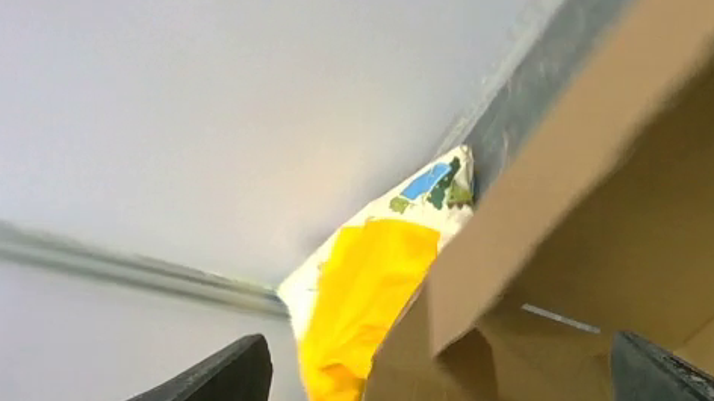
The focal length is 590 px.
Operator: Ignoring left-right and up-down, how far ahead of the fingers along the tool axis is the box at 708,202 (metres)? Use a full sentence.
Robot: Ignoring sideways offset, the box at 708,202 is ahead of the fingertips along the gripper's pointing direction by 0.113 metres.
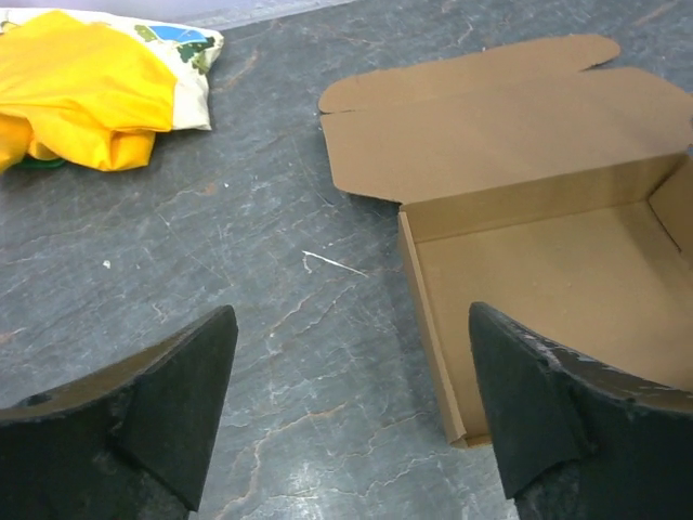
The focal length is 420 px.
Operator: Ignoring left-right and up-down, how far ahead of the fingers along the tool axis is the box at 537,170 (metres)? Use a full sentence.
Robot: Ignoring sideways offset, the box at 537,170 is ahead of the fingertips along the gripper's pointing direction by 0.216 metres.
